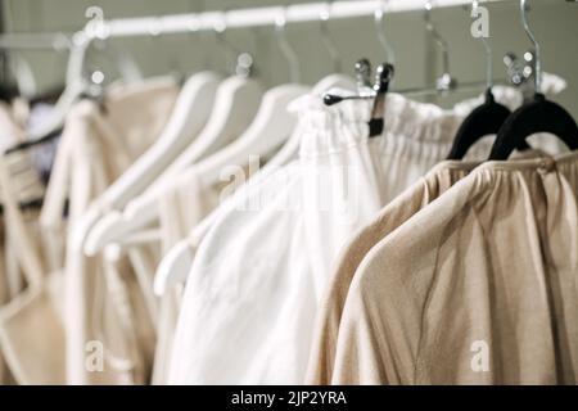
**How far does the camera sit from the white plastic hanger near 184,249? Use a full sentence.**
From the viewpoint of this photo, the white plastic hanger near 184,249 is 101.2 centimetres away.

**Are the camera and the metal hanger hook near 287,46 separated by more than 200 centimetres? Answer yes or no.**
No

**Are the camera and point 143,329 less than 50 centimetres apart? Answer yes or no.**
No

**Tell me the distance from the camera to the hanger hook on rail near 222,41. Use a full sentence.**
The photo places the hanger hook on rail near 222,41 at a depth of 126.8 centimetres.

**What distance is there between the white plastic hanger near 184,249 and the metal hanger hook near 287,46? Use a full sentence.**
The estimated distance from the metal hanger hook near 287,46 to the white plastic hanger near 184,249 is 26.1 centimetres.

**depth of the clothes hanger near 247,143
Use a full sentence.**
Along the camera's viewing axis, the clothes hanger near 247,143 is 112.2 centimetres out.

**Give me the depth of point 292,211. Tell me briefly.**
Point 292,211 sits 100.5 centimetres from the camera.

